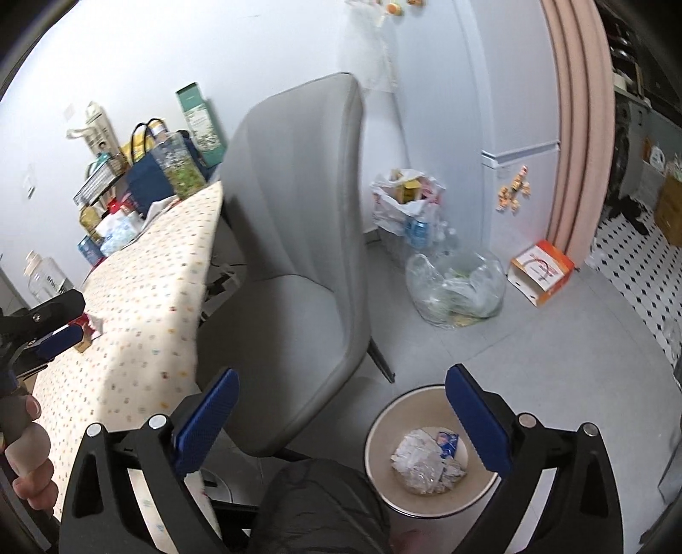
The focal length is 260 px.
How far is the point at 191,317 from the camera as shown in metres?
0.28

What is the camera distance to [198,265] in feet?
1.10

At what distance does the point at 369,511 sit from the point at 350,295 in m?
0.33

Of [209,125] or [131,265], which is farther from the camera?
[209,125]

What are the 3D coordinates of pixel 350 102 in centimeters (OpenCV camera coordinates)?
(1.3, -26.5, 29.4)

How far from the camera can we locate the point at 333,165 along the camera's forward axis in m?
0.31

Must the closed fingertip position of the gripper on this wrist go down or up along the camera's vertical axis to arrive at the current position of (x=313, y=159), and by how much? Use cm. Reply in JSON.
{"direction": "up", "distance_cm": 26.5}

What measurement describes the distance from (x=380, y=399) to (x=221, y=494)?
74.7cm

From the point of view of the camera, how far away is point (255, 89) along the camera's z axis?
2.398ft

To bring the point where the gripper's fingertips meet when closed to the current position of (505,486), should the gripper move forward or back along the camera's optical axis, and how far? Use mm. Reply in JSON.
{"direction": "back", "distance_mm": 89}

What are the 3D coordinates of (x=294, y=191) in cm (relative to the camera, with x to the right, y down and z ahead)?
(-9.9, -21.4, 52.5)

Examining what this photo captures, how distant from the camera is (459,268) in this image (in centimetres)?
82.9

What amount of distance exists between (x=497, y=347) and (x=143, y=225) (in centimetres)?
122.2

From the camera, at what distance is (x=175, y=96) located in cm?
63.0

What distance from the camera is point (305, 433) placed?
82.4cm

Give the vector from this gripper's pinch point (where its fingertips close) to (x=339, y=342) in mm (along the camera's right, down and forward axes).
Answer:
(-4, 65, 390)

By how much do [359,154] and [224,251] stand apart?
996 mm

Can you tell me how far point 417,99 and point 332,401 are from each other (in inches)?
45.28

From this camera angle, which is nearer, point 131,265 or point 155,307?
point 155,307

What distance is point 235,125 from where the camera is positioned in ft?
2.65

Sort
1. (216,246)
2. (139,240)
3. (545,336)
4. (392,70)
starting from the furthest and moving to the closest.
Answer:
(216,246)
(545,336)
(392,70)
(139,240)

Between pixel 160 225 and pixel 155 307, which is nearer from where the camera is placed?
pixel 155 307

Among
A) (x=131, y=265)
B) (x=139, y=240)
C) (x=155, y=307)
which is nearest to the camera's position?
(x=155, y=307)

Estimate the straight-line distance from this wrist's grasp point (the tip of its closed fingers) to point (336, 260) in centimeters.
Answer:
27.6

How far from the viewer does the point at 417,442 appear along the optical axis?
1.787 feet

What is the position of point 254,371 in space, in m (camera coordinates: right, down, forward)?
(-0.187, 0.171, 0.525)

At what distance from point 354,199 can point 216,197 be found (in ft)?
1.15
